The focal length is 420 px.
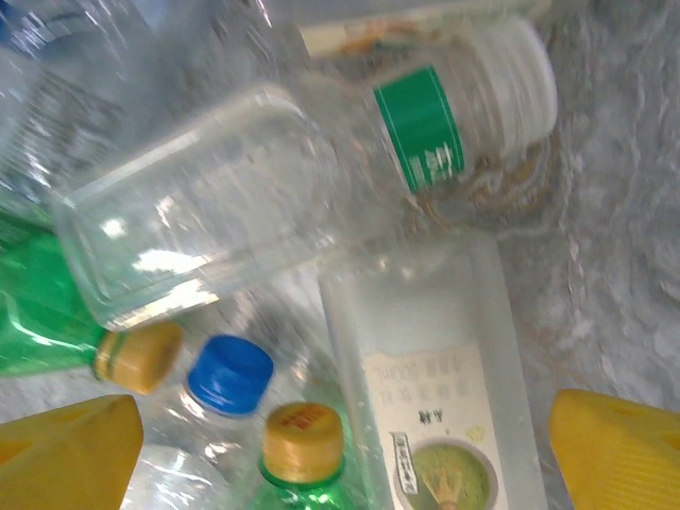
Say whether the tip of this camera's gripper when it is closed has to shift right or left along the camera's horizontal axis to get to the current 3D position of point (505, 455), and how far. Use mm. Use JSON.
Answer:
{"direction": "right", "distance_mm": 46}

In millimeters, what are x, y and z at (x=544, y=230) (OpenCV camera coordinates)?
(80, -10, 162)

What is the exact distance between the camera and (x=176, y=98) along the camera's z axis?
182 millimetres

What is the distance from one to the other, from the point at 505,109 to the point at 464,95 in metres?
0.012

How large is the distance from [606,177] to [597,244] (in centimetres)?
2.6

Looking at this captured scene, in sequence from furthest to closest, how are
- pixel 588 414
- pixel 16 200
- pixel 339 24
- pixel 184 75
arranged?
1. pixel 184 75
2. pixel 16 200
3. pixel 339 24
4. pixel 588 414

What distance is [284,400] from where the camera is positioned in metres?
0.189

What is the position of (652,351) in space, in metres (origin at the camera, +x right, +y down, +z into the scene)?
(0.122, 0.037, 0.160)

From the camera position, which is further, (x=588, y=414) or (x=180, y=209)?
(x=180, y=209)

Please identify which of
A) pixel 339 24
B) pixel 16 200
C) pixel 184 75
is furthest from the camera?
pixel 184 75

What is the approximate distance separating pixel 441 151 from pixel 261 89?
56mm

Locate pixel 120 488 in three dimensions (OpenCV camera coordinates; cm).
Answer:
(-4.7, 4.9, 8.7)

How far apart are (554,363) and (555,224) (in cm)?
5.6

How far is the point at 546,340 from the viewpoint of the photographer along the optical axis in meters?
0.167

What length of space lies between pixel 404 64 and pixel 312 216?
54 mm

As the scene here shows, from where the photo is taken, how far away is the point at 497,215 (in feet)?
0.541

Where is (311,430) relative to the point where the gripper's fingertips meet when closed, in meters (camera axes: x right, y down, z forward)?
(-0.012, 0.027, 0.054)

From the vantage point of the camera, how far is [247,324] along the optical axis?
0.618ft

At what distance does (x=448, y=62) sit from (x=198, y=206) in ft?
0.281

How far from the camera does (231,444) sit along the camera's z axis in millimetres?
196

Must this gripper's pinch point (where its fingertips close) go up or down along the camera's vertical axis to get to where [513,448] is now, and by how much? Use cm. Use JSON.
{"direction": "down", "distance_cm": 2.1}

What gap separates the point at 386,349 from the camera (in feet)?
0.398

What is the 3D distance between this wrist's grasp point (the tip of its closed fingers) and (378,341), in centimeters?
3.2

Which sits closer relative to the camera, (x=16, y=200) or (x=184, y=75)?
(x=16, y=200)

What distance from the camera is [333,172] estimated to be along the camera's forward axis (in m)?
0.122

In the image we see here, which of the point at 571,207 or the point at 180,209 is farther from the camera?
the point at 571,207

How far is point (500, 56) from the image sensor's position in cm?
11.6
